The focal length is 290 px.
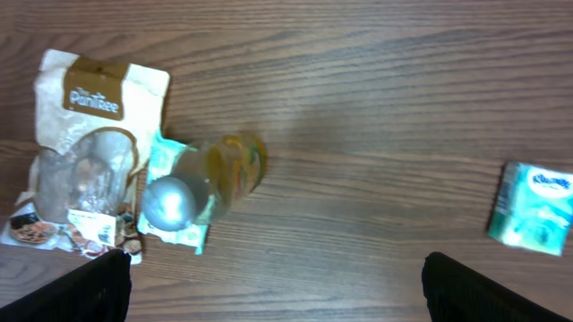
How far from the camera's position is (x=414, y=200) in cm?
29.5

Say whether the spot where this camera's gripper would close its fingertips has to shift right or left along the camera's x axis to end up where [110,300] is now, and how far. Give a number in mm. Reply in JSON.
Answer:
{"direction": "left", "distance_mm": 51}

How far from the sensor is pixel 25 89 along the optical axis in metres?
0.341

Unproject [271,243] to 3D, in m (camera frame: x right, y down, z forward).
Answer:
(-0.014, 0.093, 0.322)

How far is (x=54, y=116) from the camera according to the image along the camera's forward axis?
1.026ft

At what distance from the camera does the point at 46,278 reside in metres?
0.373

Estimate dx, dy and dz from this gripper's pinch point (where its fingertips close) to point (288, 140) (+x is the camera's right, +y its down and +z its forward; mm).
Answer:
(5, -55, 210)

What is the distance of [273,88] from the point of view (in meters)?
0.300

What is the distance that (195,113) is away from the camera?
315 millimetres

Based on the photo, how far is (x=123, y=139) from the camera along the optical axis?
317 mm

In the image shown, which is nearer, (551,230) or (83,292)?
(83,292)

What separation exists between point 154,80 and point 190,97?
39 mm

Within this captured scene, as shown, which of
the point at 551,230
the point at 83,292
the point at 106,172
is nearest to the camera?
the point at 83,292

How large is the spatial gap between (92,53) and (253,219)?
0.855 ft

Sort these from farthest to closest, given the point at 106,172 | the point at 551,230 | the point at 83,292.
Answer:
the point at 106,172, the point at 551,230, the point at 83,292

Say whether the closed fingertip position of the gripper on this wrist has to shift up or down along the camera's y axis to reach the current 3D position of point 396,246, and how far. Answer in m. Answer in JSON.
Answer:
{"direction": "down", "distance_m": 0.056}

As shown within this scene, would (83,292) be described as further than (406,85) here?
No

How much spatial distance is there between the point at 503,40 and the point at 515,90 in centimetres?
4.8

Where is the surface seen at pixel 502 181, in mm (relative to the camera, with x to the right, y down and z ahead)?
(213, 21, 280)

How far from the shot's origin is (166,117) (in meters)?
0.320

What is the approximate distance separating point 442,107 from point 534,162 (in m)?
0.101

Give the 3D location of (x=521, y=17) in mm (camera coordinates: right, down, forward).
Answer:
(215, -129, 261)

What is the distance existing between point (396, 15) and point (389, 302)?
295 millimetres

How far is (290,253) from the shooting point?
321 millimetres

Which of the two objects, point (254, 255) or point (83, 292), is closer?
point (83, 292)

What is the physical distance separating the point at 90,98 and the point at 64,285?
30.7 cm

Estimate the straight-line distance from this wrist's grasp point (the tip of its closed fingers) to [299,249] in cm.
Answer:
23.4
